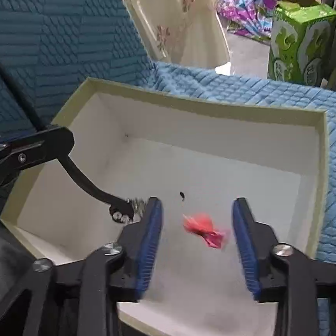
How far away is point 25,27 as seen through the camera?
193 mm

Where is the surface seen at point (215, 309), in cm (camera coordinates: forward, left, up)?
(19.9, -4.1, -13.9)

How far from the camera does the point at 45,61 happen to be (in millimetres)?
233

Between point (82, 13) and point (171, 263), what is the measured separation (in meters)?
0.31

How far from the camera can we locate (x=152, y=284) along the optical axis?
22.8cm

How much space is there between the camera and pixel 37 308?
0.05 m

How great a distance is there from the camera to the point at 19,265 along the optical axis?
190 millimetres

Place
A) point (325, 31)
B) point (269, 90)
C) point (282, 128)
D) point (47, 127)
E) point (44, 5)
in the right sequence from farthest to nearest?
point (325, 31), point (269, 90), point (44, 5), point (282, 128), point (47, 127)

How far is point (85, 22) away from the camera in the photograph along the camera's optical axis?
0.25 m

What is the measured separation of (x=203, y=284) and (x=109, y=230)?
0.12 m

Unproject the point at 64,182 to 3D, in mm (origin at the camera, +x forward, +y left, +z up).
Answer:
(243, 113, -18)

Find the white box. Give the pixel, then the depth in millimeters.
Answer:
[216, 112], 189 millimeters

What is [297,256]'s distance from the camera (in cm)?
6.7

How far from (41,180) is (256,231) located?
209mm

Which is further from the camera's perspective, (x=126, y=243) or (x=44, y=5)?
(x=44, y=5)

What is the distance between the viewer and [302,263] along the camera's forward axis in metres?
0.06

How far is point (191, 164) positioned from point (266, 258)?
0.21 metres

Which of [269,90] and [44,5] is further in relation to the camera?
[269,90]
